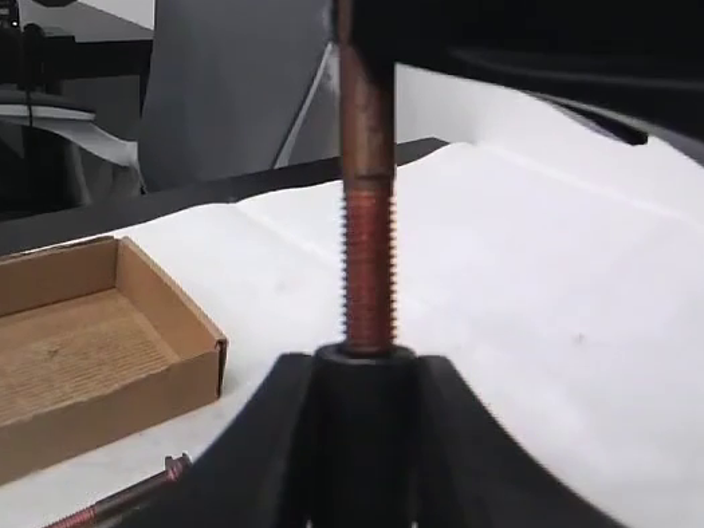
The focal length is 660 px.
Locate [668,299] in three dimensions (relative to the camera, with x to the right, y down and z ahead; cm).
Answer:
(26.4, 2.9, 55.8)

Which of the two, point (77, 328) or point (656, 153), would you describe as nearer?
point (77, 328)

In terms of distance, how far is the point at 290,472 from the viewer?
0.086 m

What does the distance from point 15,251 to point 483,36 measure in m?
0.525

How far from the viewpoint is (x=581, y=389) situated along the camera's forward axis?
0.438 metres

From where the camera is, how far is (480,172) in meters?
0.806

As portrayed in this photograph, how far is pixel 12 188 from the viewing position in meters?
2.134

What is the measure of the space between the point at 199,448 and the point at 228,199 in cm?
34.8

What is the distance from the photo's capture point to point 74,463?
1.133 ft

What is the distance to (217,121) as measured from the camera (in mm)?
1077

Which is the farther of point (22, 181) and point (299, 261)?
point (22, 181)

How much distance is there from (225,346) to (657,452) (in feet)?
0.841

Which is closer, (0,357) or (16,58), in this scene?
(0,357)

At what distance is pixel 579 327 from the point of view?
1.663 feet

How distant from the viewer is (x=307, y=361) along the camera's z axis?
4.35 inches

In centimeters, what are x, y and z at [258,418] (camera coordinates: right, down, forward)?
(-1.3, 2.1, 9.2)

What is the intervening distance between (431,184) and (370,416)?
0.661 meters

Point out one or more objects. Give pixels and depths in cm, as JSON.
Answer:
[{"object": "black cylindrical sleeve", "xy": [361, 480], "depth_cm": 10.7}, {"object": "copper-coloured threaded bolt", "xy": [368, 253], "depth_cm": 10.5}]
